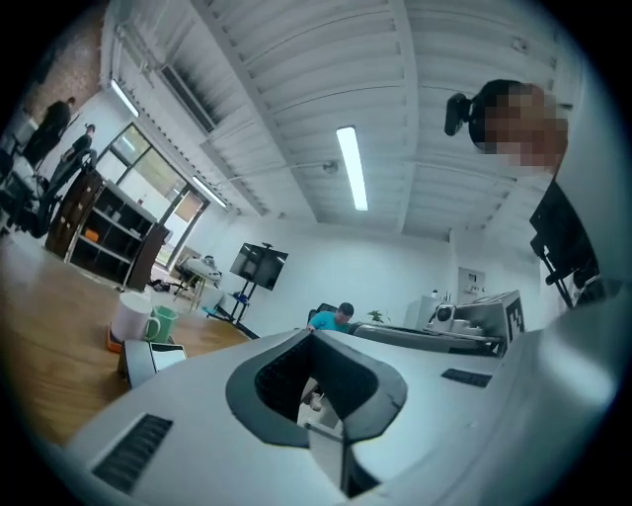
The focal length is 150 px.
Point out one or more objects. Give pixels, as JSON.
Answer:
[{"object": "telephone", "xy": [150, 361]}]

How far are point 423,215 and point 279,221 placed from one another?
311.3cm

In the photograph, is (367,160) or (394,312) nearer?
(367,160)

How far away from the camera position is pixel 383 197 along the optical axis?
2185mm

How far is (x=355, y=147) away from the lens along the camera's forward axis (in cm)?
131.0

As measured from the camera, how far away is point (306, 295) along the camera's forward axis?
2.572 metres

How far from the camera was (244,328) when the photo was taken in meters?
2.548

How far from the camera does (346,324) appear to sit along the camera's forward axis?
1.713 meters

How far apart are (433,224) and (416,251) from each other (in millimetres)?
575

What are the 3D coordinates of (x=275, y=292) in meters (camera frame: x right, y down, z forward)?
(-0.809, 0.826, 2.778)

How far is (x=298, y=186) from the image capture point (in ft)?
7.979

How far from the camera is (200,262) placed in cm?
222.8

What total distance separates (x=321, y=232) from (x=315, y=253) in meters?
0.499

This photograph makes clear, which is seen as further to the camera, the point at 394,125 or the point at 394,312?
the point at 394,312

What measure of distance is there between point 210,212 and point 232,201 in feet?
2.803

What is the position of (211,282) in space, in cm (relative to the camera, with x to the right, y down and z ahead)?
(-257.7, 80.1, 318.2)

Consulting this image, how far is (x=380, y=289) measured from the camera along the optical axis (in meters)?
2.241

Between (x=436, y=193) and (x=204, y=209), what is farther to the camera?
(x=204, y=209)
